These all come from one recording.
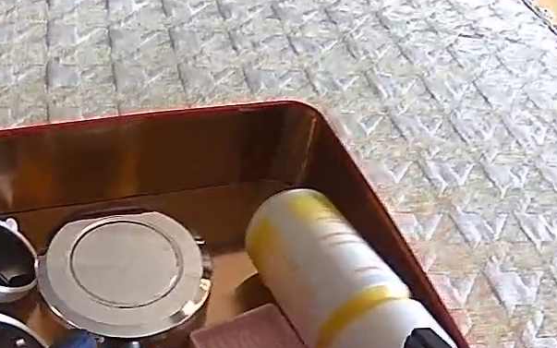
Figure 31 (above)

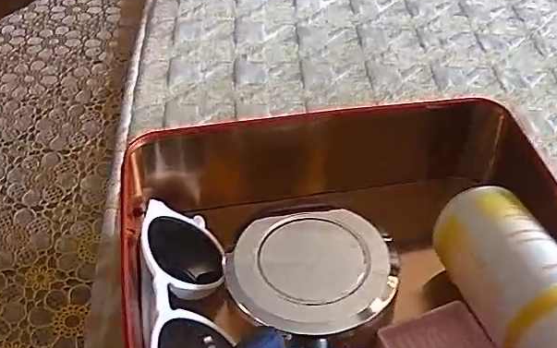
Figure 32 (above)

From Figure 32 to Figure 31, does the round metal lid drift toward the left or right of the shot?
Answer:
Left.
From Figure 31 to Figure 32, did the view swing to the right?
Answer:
No.
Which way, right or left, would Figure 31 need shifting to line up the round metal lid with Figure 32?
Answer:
Right.
